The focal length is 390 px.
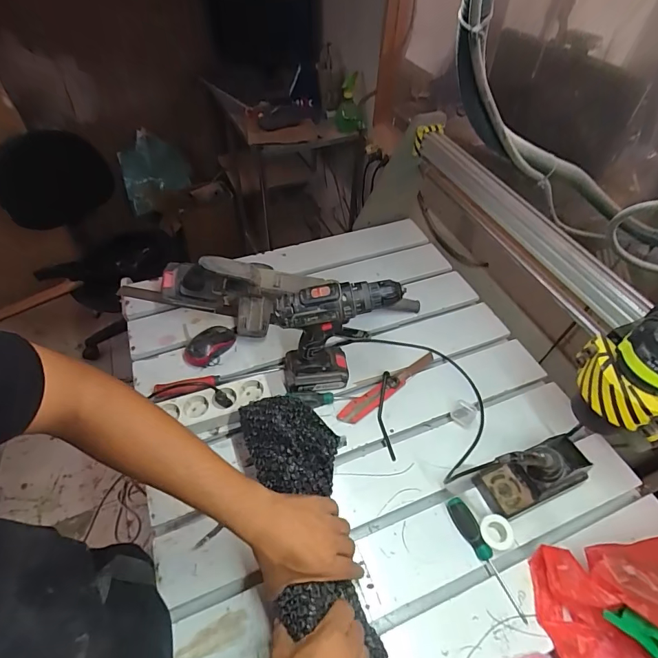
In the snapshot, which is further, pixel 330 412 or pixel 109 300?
pixel 109 300

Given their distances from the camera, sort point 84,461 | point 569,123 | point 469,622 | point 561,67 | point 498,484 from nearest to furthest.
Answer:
point 469,622 → point 498,484 → point 561,67 → point 569,123 → point 84,461

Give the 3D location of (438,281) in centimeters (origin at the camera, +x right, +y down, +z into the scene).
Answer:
(24.1, -10.6, 86.9)

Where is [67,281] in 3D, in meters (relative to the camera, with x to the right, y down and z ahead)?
(-0.915, -0.167, 1.373)

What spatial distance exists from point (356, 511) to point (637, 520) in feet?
1.324

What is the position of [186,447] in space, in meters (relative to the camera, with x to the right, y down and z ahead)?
(-0.146, 0.121, 0.403)

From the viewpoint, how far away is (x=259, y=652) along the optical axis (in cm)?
46.2

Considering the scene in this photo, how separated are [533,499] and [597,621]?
0.467 feet

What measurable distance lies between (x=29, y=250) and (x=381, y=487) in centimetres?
153.3

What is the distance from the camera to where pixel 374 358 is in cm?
71.6

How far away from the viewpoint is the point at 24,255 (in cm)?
142.9

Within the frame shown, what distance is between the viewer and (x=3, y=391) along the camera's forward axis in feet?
1.012

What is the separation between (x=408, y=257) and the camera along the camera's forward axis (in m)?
0.914

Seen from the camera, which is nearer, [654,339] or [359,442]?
[654,339]

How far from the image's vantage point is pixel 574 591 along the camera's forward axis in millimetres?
445

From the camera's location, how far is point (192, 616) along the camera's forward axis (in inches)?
19.02

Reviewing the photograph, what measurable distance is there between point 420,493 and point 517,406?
24.1cm

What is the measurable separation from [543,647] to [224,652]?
37.7cm

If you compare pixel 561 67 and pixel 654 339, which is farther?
pixel 561 67

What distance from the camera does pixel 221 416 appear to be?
0.629 meters

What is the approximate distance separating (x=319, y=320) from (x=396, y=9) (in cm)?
107.0

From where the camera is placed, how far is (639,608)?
0.398 m

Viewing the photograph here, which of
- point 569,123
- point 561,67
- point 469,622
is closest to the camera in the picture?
point 469,622
